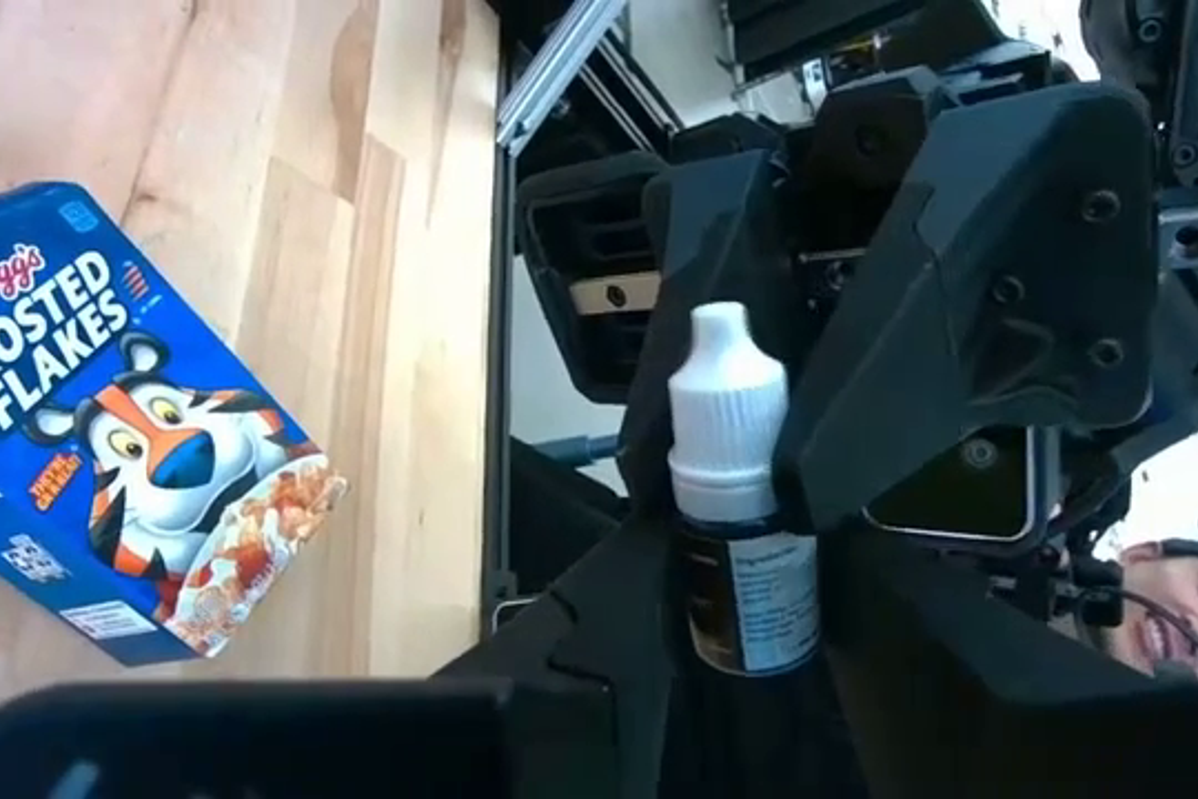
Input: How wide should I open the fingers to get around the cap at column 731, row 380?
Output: 0.5 inches.
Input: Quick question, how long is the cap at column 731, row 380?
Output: 1.0 inches.
